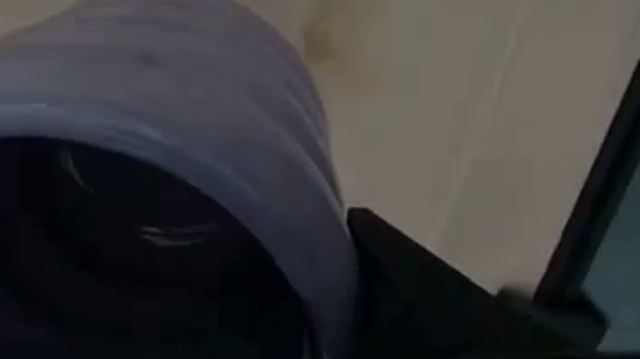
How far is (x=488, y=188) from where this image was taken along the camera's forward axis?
0.953 feet

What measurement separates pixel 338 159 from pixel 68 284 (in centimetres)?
16.3

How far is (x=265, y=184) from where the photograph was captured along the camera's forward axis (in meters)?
0.081

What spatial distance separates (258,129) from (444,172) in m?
0.208

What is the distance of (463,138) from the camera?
280mm

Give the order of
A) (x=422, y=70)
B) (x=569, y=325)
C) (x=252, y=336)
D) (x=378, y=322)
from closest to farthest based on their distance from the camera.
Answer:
(x=252, y=336), (x=378, y=322), (x=422, y=70), (x=569, y=325)

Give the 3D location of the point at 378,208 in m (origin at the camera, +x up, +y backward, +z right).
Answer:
(-0.014, -0.290, 0.028)

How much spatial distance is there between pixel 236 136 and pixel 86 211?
0.076 meters

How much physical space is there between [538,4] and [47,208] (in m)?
0.221

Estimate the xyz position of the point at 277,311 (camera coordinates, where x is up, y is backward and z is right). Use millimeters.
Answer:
(-16, -69, -5)

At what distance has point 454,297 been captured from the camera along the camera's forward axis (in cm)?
7.3

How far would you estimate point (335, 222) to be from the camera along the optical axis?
89 millimetres

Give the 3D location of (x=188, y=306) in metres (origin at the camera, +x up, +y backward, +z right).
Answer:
(-0.030, -0.139, -0.032)

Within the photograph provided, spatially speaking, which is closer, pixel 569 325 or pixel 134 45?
pixel 134 45

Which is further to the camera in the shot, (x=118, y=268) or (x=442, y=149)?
(x=442, y=149)

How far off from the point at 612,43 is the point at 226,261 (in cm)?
21.7

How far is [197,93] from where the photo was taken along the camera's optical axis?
86 millimetres

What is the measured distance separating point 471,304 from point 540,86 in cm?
22.6

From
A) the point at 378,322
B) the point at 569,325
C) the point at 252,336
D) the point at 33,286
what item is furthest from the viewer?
the point at 569,325

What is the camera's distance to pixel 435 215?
294mm

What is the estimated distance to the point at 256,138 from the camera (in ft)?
0.287

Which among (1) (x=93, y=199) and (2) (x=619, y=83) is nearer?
(1) (x=93, y=199)

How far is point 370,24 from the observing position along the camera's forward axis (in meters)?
0.257
